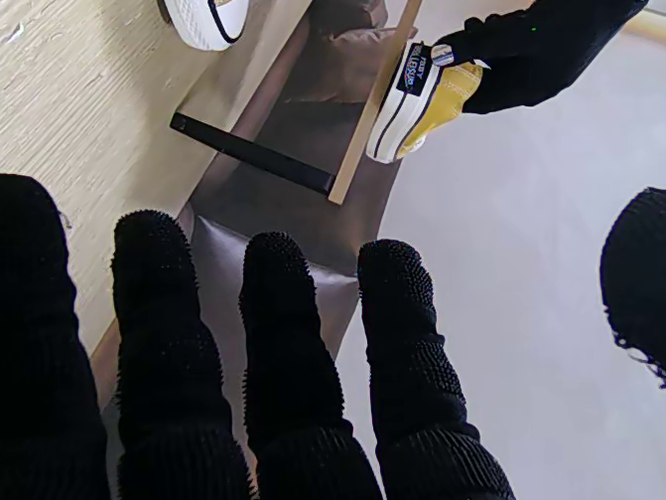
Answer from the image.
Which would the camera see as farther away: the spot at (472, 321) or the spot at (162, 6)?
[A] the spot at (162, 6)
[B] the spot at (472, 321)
B
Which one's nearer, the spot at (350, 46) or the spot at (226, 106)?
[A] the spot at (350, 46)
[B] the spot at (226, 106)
B
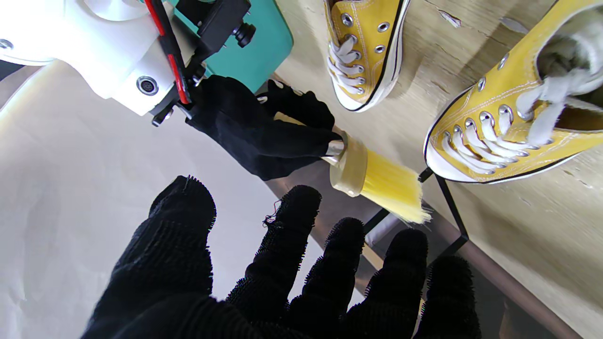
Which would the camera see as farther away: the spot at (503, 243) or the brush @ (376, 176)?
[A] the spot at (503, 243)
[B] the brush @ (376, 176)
A
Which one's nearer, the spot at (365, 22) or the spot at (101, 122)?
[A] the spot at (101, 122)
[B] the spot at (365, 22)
B
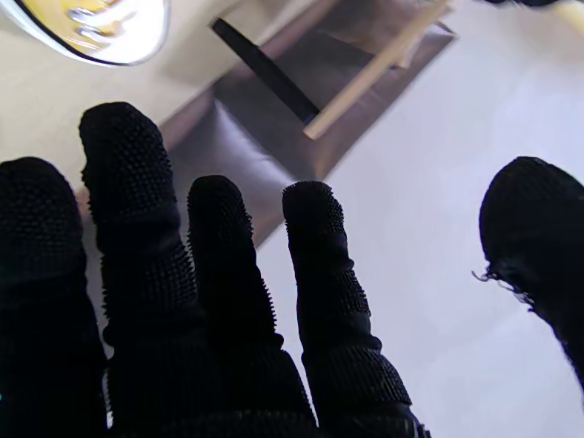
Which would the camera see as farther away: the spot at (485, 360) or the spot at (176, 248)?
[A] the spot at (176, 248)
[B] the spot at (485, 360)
B
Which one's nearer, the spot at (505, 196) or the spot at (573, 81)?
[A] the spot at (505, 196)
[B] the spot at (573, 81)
A
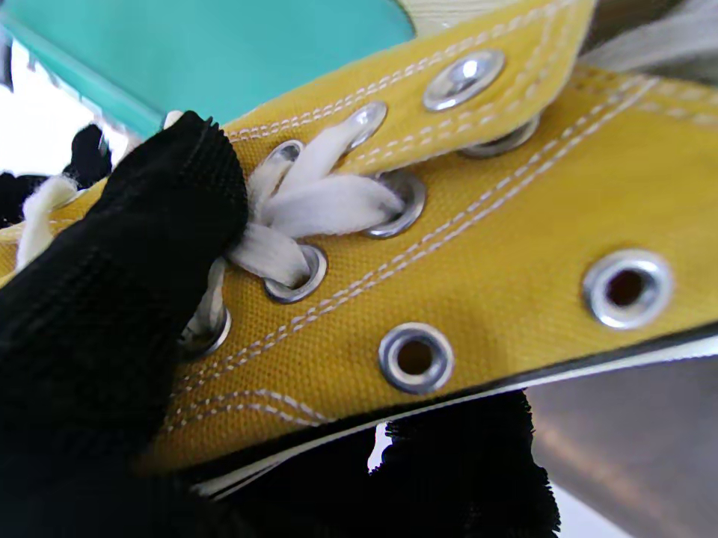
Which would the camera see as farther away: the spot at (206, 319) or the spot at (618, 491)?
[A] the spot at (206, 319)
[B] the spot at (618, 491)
B
